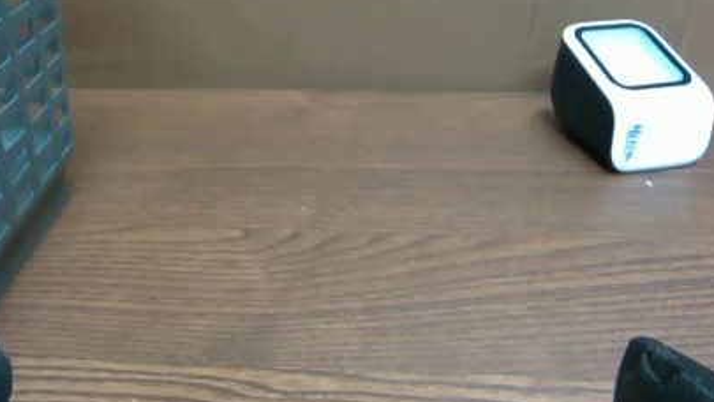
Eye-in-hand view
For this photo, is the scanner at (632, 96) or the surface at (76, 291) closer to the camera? The surface at (76, 291)
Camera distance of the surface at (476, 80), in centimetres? Roughly 62.0 centimetres
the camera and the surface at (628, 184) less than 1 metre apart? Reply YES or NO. YES
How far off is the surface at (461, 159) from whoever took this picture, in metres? Roughly 0.493 metres
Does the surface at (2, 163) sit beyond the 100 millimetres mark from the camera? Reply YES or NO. YES
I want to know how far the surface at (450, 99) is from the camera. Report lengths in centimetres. Roughly 59.9 centimetres
